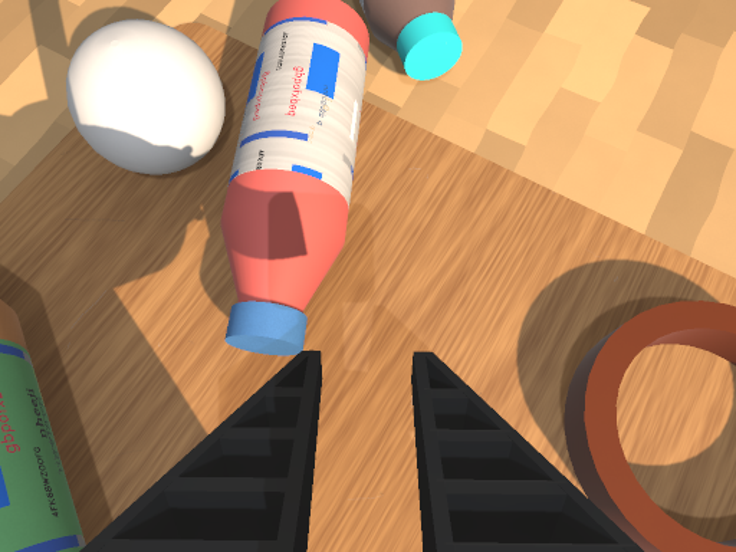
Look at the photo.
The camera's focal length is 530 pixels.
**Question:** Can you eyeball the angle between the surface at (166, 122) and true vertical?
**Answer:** approximately 26°

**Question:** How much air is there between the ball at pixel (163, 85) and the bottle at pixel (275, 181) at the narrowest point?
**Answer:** approximately 1.1 cm

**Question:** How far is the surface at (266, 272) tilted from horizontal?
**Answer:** approximately 23°

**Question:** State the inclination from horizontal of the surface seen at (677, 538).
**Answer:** approximately 0°

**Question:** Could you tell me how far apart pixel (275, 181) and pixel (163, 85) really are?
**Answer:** approximately 6.4 cm

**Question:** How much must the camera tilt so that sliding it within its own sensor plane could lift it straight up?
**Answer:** approximately 68°

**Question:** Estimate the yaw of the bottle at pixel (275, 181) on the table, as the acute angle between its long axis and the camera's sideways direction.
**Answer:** approximately 84°

